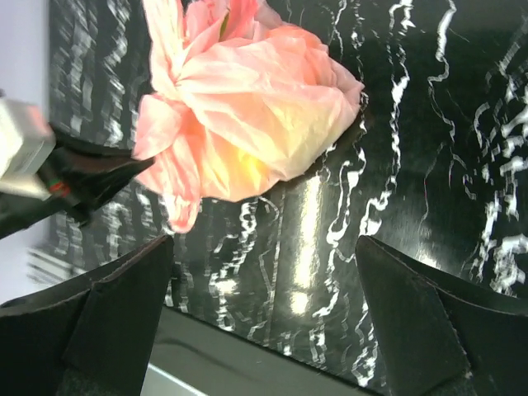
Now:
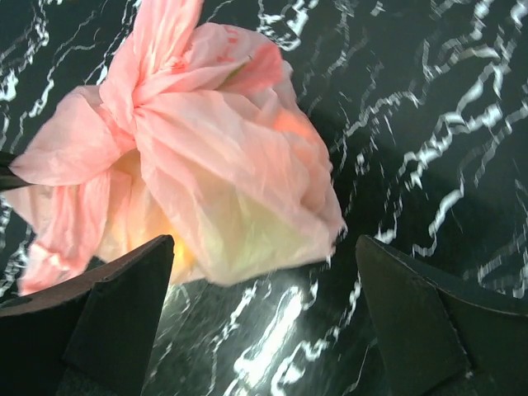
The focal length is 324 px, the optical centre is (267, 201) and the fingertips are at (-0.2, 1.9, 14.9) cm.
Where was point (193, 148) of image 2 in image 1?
[217, 84]
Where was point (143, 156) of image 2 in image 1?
[194, 108]
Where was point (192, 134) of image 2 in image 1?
[211, 76]
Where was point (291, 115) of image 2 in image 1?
[276, 29]
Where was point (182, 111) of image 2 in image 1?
[199, 66]
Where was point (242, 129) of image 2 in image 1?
[236, 53]
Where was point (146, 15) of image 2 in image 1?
[154, 25]
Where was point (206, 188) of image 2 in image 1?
[241, 107]
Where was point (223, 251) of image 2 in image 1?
[276, 145]
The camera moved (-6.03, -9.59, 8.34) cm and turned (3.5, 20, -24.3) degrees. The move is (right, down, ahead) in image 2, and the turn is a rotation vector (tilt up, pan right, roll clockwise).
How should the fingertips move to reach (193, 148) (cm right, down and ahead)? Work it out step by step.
In image 1: (217, 84)
Lens distortion: small
With the camera's turn undone = (217, 84) rotated by (-3.5, -20, 24.3) degrees = (151, 60)
Disparity in y = 60 − 148 = -88 px
Pixels from centre = 60 − 201 = -141 px
Depth = (focal length × move down − pixels from centre × move ahead) ÷ disparity = (324 × (-9.59) − (-141) × 8.34) ÷ (-88) = (-3107.16 − (-1175.94)) ÷ (-88) = -1931.22 ÷ (-88) = 21.9 cm
Right of the camera = (x − centre x) × depth ÷ focal length = (193 − 267) × 21.9 ÷ 324 = -5.0 cm
Down from the camera = (y − centre y) × depth ÷ focal length = (148 − 201) × 21.9 ÷ 324 = -3.6 cm
From the fingertips = (right, down, depth) − fingertips = (-5.0, -3.6, 21.9) − (-0.2, 1.9, 14.9) = (-4.8, -5.5, 7.0) cm
Between the fingers? no
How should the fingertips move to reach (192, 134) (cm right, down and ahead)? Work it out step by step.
In image 1: (211, 76)
Lens distortion: small
With the camera's turn undone = (211, 76) rotated by (-3.5, -20, 24.3) degrees = (149, 49)
Disparity in y = 49 − 134 = -85 px
Pixels from centre = 49 − 201 = -152 px
Depth = (focal length × move down − pixels from centre × move ahead) ÷ disparity = (324 × (-9.59) − (-152) × 8.34) ÷ (-85) = (-3107.16 − (-1267.68)) ÷ (-85) = -1839.48 ÷ (-85) = 21.6 cm
Right of the camera = (x − centre x) × depth ÷ focal length = (192 − 267) × 21.6 ÷ 324 = -5.0 cm
Down from the camera = (y − centre y) × depth ÷ focal length = (134 − 201) × 21.6 ÷ 324 = -4.5 cm
From the fingertips = (right, down, depth) − fingertips = (-5.0, -4.5, 21.6) − (-0.2, 1.9, 14.9) = (-4.8, -6.4, 6.7) cm
Between the fingers? no
